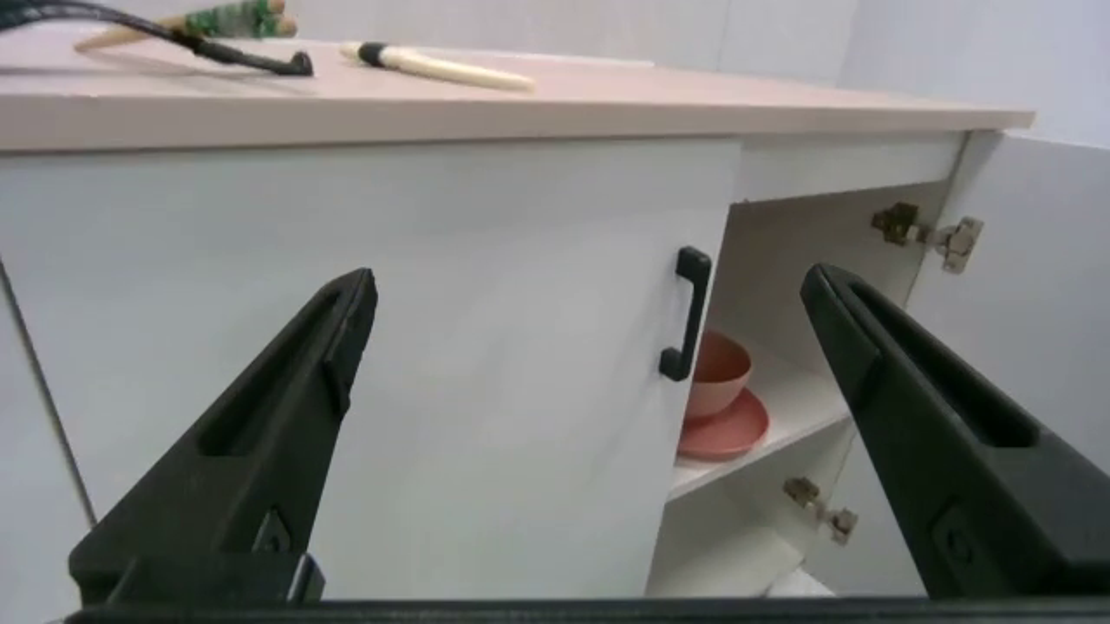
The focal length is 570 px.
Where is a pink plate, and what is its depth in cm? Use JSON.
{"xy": [718, 435], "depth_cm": 62.5}
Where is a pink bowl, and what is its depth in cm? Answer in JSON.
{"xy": [718, 397], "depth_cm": 62.4}
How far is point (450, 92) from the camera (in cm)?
27.2
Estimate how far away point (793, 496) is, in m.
0.85
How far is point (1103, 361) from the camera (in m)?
0.56
